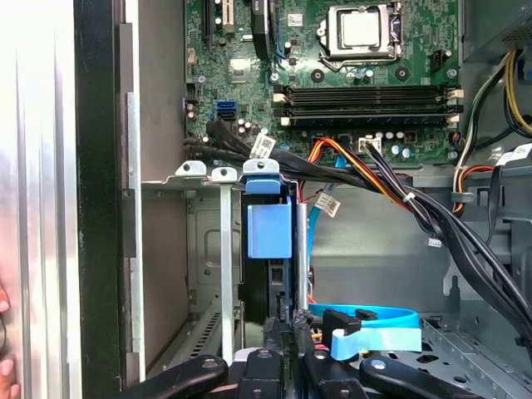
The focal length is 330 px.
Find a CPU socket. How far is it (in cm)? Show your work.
Pixel: (357, 33)
Edge pixels: (319, 38), (401, 33)
Size in pixels = √((401 - 319)² + (38 - 33)²) = 82 px
Actual size ≈ 7.2 cm
Depth = focal length × actual size / size in pixels = 330 × 7.2 / 82 = 29.0 cm
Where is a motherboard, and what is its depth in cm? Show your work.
Pixel: (353, 72)
Edge pixels: (187, 83), (458, 83)
Size in pixels = 458 - 187 = 271 px
Actual size ≈ 24.1 cm
Depth = focal length × actual size / size in pixels = 330 × 24.1 / 271 = 29.3 cm
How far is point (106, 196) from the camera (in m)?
0.144
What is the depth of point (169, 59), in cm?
26.0
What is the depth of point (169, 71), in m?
0.256
